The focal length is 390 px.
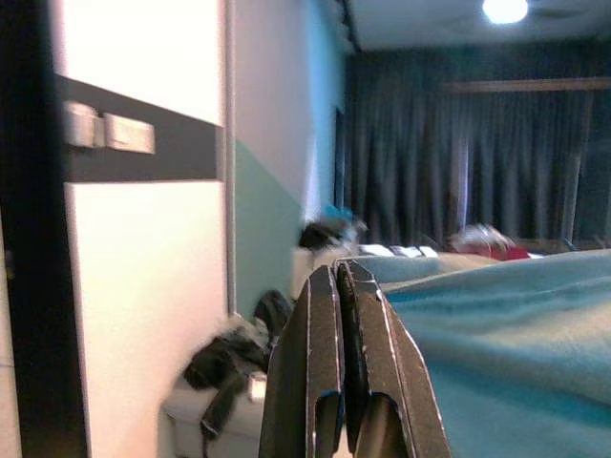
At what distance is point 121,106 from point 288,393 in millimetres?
949

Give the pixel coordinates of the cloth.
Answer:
[506, 353]

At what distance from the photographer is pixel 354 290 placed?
0.279ft

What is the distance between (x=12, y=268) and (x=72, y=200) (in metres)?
0.184

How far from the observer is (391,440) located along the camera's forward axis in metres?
0.063

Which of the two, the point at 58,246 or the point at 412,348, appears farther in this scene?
the point at 58,246

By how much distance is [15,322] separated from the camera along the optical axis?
0.781 metres

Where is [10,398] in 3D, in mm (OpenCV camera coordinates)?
(-609, 355, 788)

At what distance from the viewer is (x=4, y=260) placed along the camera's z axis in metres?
0.752

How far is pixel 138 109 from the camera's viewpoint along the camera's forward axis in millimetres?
921

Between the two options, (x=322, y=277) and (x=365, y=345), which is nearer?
(x=365, y=345)

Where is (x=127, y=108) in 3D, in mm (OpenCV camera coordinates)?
(-413, -271, 883)

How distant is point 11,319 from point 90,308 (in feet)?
0.482

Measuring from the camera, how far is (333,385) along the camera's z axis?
0.066 m

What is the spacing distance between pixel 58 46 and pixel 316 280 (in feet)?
2.819

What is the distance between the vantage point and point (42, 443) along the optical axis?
0.814 metres

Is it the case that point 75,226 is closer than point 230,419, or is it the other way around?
point 75,226

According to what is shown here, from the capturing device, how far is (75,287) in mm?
777
